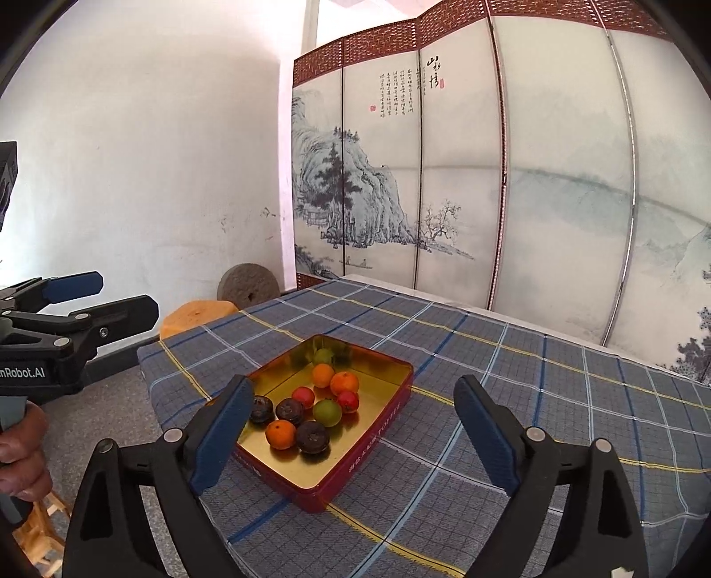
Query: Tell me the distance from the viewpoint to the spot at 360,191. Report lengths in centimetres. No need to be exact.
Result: 145
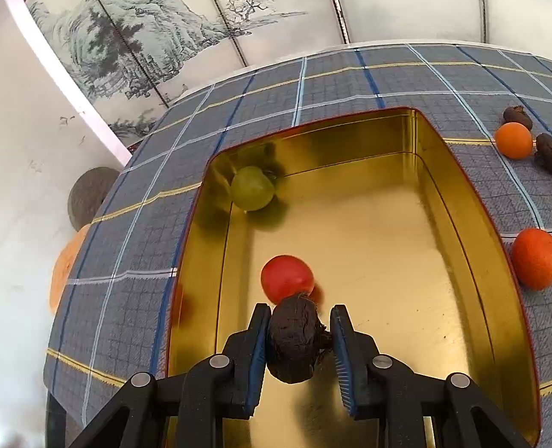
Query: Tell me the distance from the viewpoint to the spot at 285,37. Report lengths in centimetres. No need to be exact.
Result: 80
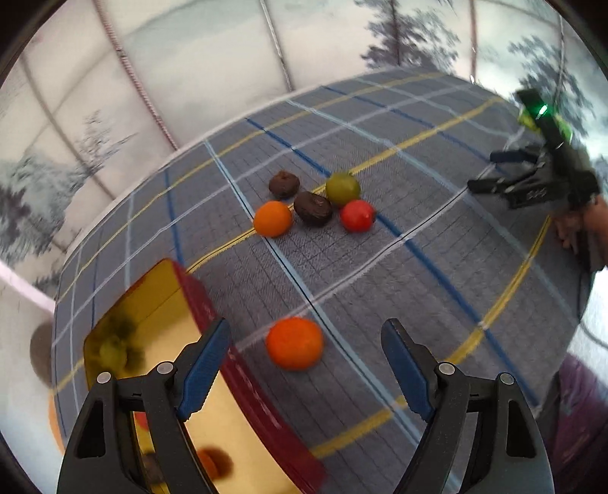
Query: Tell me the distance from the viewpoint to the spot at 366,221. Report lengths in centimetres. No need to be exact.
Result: 20
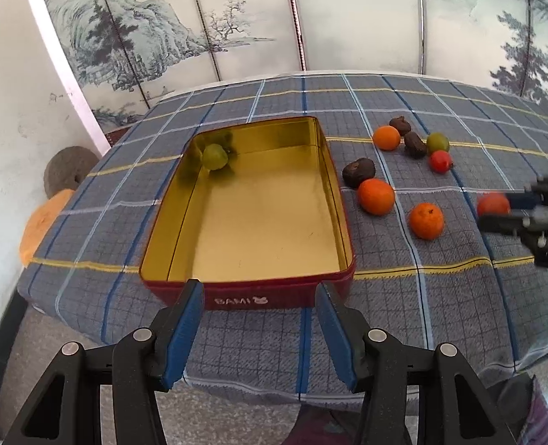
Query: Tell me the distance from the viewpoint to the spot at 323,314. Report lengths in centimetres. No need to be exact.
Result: 10
